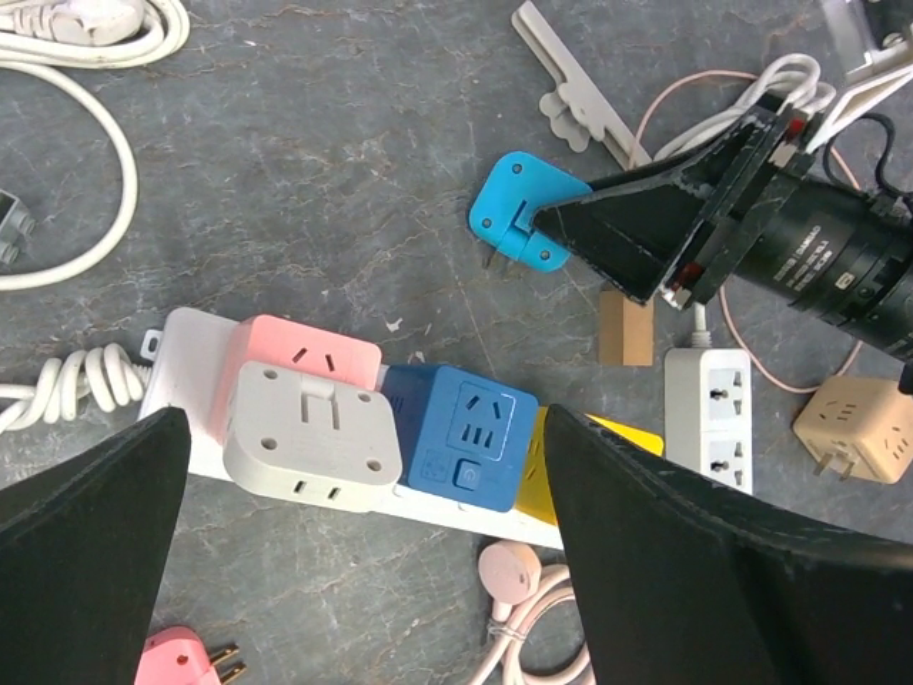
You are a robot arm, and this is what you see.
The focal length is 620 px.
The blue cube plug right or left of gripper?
Right
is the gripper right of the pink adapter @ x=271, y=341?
Yes
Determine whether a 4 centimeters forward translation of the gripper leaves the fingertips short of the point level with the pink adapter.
Yes
